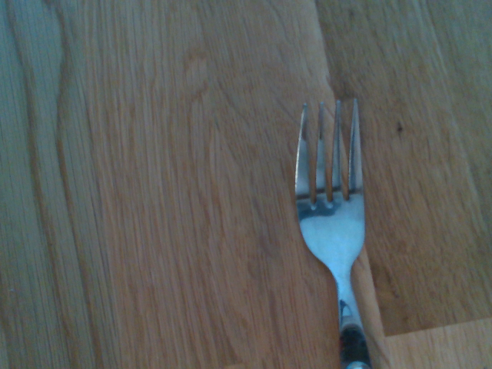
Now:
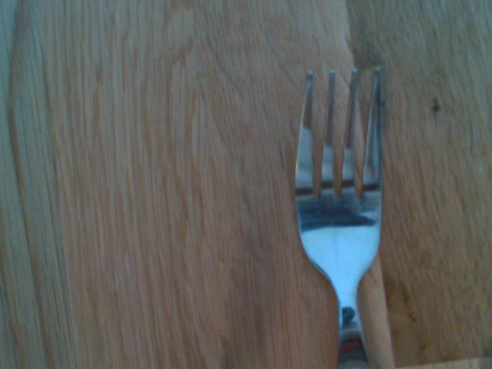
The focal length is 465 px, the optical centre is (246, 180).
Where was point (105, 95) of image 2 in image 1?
[139, 127]
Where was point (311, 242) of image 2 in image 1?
[311, 237]
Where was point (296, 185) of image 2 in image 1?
[296, 192]
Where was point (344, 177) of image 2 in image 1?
[333, 184]
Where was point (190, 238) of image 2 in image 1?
[212, 239]
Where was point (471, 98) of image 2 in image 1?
[426, 120]
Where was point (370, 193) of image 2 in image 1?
[354, 195]
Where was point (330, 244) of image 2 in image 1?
[325, 238]
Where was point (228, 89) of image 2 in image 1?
[238, 119]
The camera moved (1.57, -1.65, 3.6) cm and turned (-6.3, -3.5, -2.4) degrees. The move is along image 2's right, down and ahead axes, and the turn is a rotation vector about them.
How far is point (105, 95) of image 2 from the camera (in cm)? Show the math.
Match in image 1: (139, 127)
Lens distortion: small
Without the rotation = (139, 127) rotated by (6.3, 3.5, 2.4) degrees = (170, 71)
Shift in x = 170 - 105 = 65 px
Pixels from centre = 170 - 246 = -76 px
Depth = (focal length · move right - pixels from centre · move ahead) / shift = (465 · 1.57 - (-76) · 3.6) / 65 = (730.05 - (-273.6)) / 65 = 1003.65 / 65 = 15.4 cm
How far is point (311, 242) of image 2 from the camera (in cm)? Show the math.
Match in image 1: (311, 237)
Lens distortion: small
Without the rotation = (311, 237) rotated by (6.3, 3.5, 2.4) degrees = (338, 189)
Shift in y = 189 - 242 = -53 px
Pixels from centre = 189 - 180 = 9 px
Depth = (focal length · move down - pixels from centre · move ahead) / shift = (465 · (-1.65) - 9 · 3.6) / (-53) = (-767.25 - 32.4) / (-53) = -799.65 / (-53) = 15.1 cm
